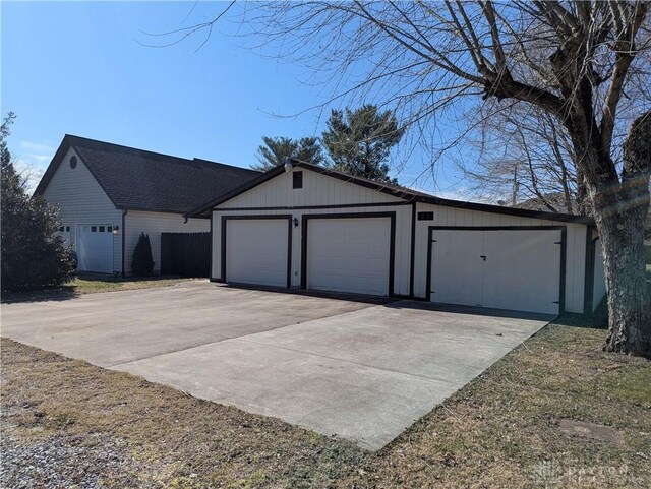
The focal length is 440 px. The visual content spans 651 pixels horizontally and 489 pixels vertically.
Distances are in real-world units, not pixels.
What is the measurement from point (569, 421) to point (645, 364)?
2612 mm

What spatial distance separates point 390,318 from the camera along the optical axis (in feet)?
29.0

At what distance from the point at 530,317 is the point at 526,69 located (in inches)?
194

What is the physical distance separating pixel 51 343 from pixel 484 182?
15.1m

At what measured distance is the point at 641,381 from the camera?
4910mm

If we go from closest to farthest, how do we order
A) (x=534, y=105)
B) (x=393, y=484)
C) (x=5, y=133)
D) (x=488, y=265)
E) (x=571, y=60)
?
(x=393, y=484) < (x=571, y=60) < (x=534, y=105) < (x=488, y=265) < (x=5, y=133)

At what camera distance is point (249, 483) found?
9.14ft

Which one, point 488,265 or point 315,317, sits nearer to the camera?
point 315,317

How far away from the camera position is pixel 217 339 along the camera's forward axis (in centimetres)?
676

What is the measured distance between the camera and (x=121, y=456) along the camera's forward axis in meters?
3.09

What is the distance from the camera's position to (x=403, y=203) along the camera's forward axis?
11.8 m

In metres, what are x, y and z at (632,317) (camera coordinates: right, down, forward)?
(4.19, 1.00, 6.05)

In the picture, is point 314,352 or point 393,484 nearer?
point 393,484

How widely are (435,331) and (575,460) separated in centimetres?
444

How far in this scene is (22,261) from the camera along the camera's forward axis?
12.6m

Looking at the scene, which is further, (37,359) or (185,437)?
(37,359)

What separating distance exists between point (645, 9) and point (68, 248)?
1564 cm

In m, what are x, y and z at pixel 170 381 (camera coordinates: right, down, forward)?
(-1.64, 1.45, 4.67)

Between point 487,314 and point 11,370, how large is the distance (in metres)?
8.45

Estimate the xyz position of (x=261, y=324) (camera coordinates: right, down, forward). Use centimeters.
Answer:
(-114, 145, 797)

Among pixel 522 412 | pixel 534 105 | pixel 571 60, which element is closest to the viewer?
pixel 522 412

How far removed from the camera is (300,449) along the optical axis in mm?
3232

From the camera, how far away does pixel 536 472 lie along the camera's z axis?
2.98m
